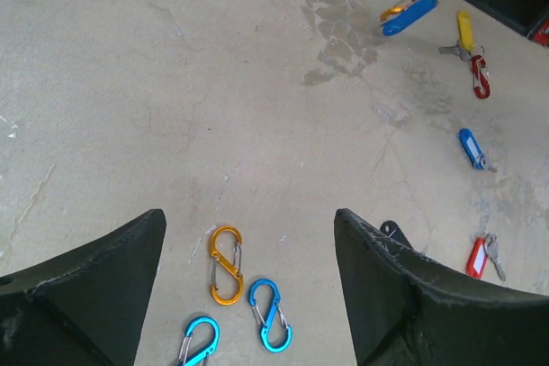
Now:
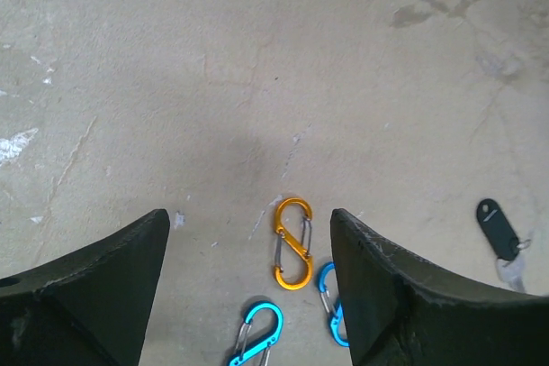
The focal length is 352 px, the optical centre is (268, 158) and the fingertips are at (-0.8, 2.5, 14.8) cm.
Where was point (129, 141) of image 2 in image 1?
[83, 184]
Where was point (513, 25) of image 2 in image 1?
[399, 82]
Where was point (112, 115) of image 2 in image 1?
[69, 163]
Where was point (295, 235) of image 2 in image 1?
[228, 257]
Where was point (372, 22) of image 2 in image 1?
[287, 83]
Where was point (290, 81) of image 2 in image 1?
[220, 131]
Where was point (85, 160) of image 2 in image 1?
[44, 201]
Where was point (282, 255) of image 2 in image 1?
[217, 275]
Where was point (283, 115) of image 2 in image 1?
[215, 159]
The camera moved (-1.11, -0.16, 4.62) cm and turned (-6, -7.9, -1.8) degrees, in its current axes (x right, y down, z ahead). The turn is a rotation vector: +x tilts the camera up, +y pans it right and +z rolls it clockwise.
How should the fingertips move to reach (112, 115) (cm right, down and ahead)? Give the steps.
Match in image 1: (69, 163)
Lens distortion: small, but the parallax is too slight for a reliable depth
Estimated depth ≈ 17.2 cm
Right of the camera = (x - centre x) × depth / focal length = (112 - 268) × 17.2 / 352 = -7.6 cm
Down from the camera = (y - centre y) × depth / focal length = (115 - 158) × 17.2 / 352 = -2.1 cm
Offset = (right, down, depth) - fingertips = (-7.6, -2.1, 17.2) - (-0.8, 2.5, 14.8) = (-6.8, -4.6, 2.4) cm
Is that point where the fingertips would close? no
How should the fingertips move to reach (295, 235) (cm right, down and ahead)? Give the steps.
Match in image 1: (228, 257)
Lens distortion: small
Without the rotation = (228, 257) rotated by (6, 7.9, 1.8) degrees = (275, 217)
Shift in x = 275 - 295 = -20 px
Pixels from centre = 275 - 268 = 7 px
Depth = (focal length × move right - pixels from centre × move ahead) / shift = (352 × (-1.11) - 7 × 4.62) / (-20) = (-390.72 - 32.34) / (-20) = -423.06 / (-20) = 21.2 cm
Right of the camera = (x - centre x) × depth / focal length = (295 - 268) × 21.2 / 352 = 1.6 cm
Down from the camera = (y - centre y) × depth / focal length = (235 - 158) × 21.2 / 352 = 4.6 cm
Offset = (right, down, depth) - fingertips = (1.6, 4.6, 21.2) - (-0.8, 2.5, 14.8) = (2.4, 2.1, 6.4) cm
Is that point where the fingertips would close? no
